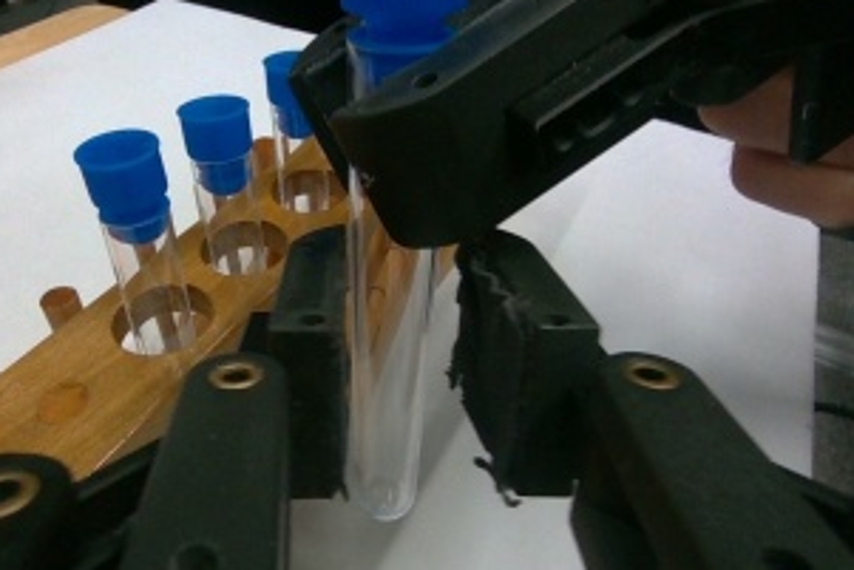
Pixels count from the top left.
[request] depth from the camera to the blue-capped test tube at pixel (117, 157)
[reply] The blue-capped test tube at pixel (117, 157) appears at a camera distance of 11.8 centimetres.
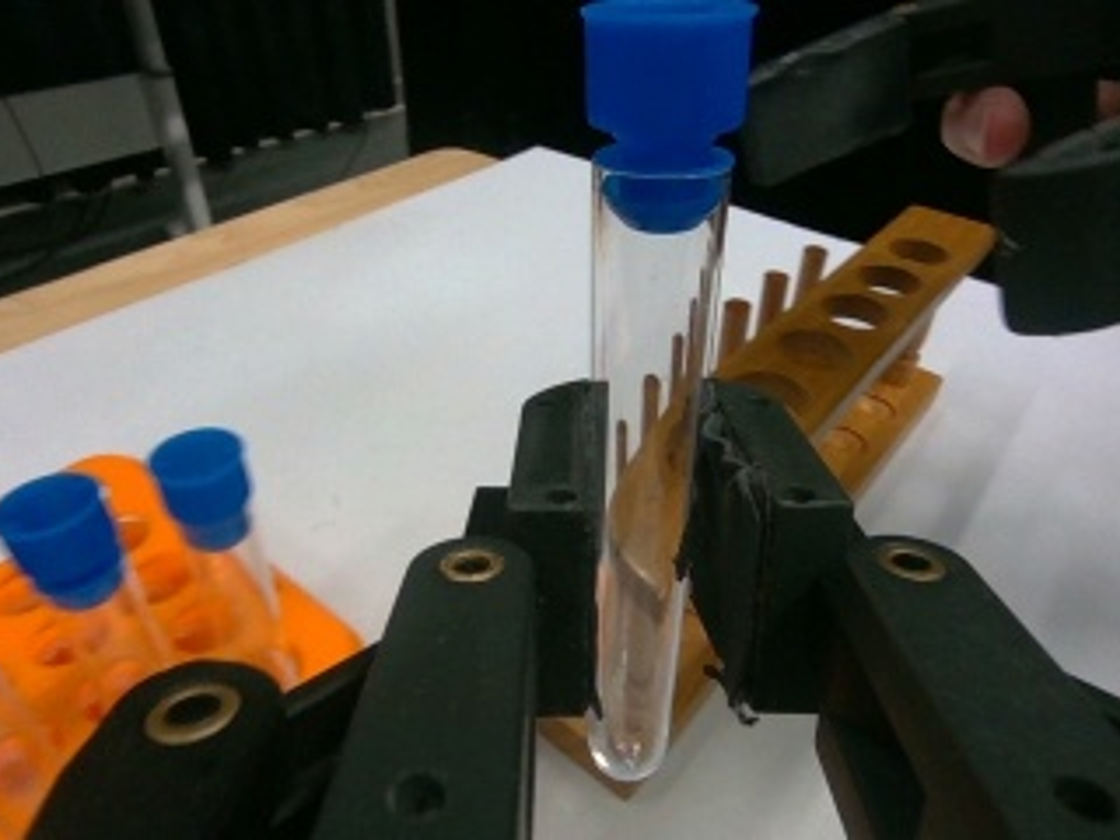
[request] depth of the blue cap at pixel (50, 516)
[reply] The blue cap at pixel (50, 516) appears at a camera distance of 12.0 centimetres.
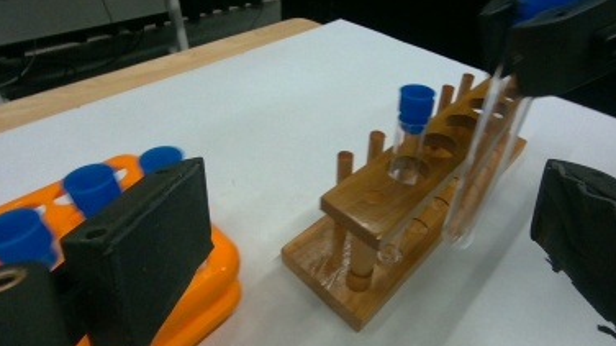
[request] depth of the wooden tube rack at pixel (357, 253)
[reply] The wooden tube rack at pixel (357, 253) appears at a camera distance of 18.5 centimetres.
